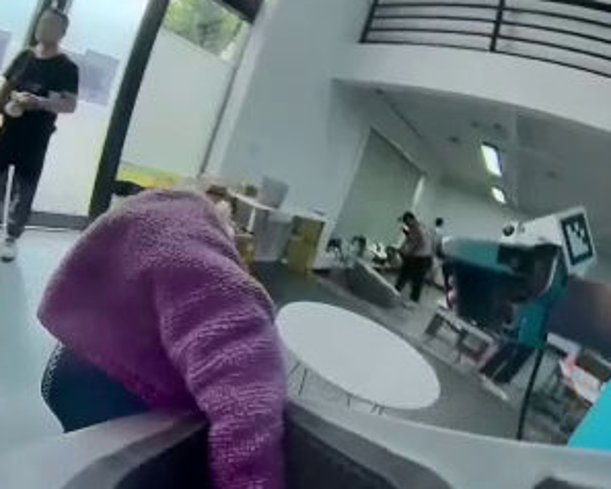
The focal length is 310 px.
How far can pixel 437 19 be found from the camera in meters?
2.968

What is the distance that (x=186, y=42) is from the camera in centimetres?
240.0

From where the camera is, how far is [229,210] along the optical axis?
8.105 ft

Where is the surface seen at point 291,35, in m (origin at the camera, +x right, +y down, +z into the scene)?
(-0.078, -2.128, 2.857)

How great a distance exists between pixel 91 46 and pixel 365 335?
107.34 inches

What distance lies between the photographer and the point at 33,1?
4.432ft

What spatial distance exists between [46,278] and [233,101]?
90.48 inches

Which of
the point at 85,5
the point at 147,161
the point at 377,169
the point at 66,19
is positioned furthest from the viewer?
the point at 377,169

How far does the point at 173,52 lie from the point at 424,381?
9.789ft

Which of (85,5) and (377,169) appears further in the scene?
(377,169)

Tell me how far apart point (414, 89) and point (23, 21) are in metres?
3.523

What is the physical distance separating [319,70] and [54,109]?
9.162 ft

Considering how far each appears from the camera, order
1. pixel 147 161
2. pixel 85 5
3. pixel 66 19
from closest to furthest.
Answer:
pixel 66 19 → pixel 85 5 → pixel 147 161

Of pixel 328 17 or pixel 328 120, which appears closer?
pixel 328 17

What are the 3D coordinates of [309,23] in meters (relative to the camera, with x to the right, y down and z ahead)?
(0.122, -2.343, 2.948)

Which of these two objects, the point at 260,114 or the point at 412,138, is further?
the point at 412,138

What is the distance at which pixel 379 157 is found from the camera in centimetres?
509.5

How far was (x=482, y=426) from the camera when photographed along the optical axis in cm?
181.1

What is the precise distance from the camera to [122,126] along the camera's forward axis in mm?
2239

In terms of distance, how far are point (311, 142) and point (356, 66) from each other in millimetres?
1032

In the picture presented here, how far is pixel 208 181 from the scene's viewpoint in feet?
8.415

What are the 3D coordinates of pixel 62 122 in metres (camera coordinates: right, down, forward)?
(-1.872, -1.001, 1.904)

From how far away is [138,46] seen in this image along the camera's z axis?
207.7 cm
